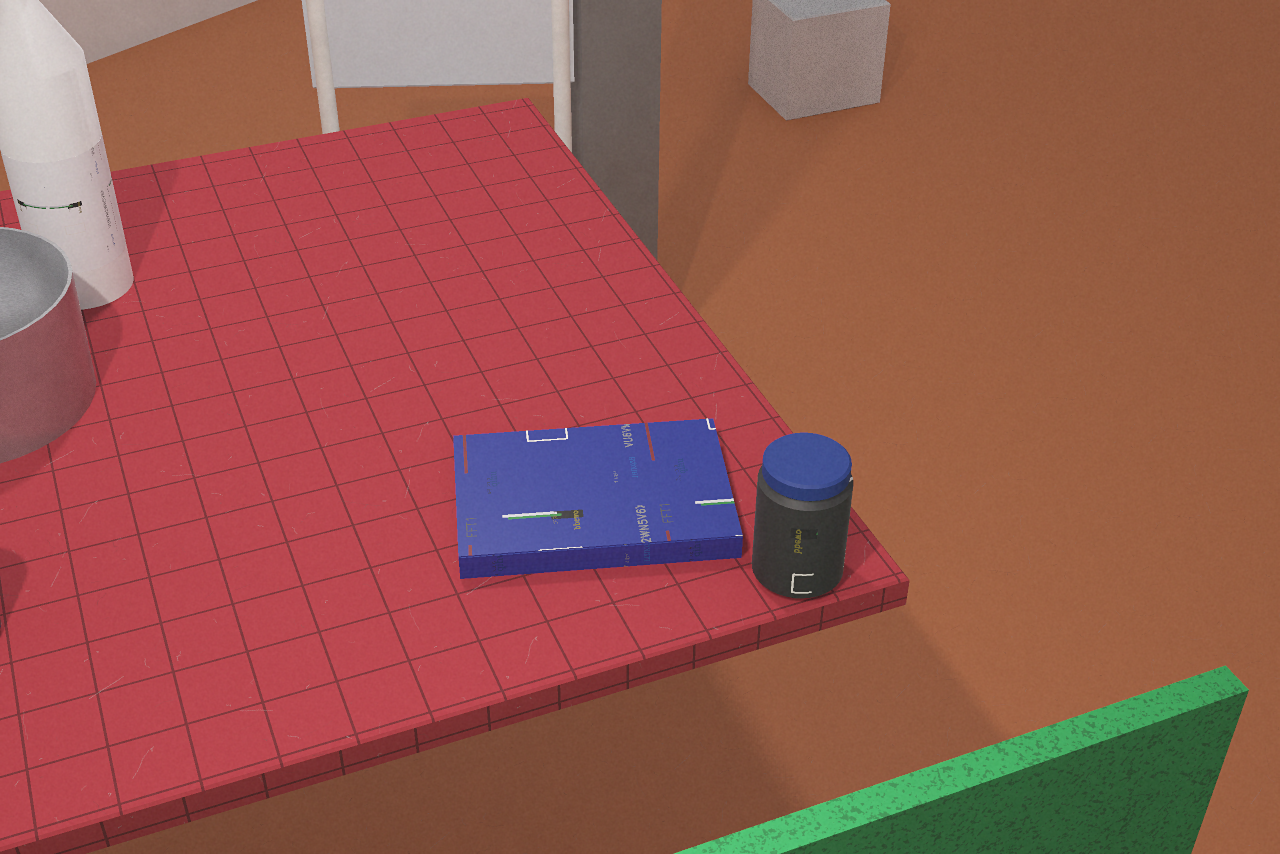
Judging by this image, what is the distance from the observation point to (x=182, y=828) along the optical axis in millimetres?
2181

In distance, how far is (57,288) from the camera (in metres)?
1.405

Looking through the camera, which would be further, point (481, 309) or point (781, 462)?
point (481, 309)

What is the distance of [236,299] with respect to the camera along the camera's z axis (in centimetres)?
151.5

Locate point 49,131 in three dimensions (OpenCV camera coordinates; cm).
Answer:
(-51.3, -25.7, 138.9)

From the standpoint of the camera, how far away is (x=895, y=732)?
2326 mm

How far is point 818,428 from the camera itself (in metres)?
2.890

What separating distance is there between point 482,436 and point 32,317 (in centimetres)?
45.1

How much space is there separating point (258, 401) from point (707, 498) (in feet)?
1.359

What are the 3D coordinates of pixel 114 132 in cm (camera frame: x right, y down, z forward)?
(-123.6, -69.3, 376.0)

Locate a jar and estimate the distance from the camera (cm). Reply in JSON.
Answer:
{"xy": [802, 515], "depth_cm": 114.3}

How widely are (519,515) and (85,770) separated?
364 millimetres

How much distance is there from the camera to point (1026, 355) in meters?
3.075

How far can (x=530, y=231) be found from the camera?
1.617 metres

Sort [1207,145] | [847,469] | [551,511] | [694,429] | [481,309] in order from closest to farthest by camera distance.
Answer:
[847,469], [551,511], [694,429], [481,309], [1207,145]

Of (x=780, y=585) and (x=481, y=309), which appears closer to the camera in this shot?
(x=780, y=585)

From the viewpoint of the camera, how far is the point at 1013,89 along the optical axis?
3.975 meters

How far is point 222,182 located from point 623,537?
723 mm
